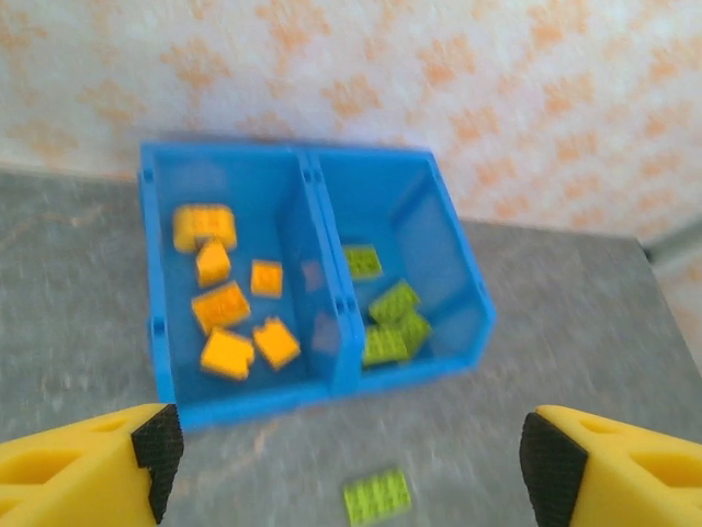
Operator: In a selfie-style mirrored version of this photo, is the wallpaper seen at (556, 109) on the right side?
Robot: No
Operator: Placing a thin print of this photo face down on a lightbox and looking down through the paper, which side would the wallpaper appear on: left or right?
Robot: Left
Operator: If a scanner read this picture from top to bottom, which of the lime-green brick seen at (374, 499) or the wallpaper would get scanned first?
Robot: The wallpaper
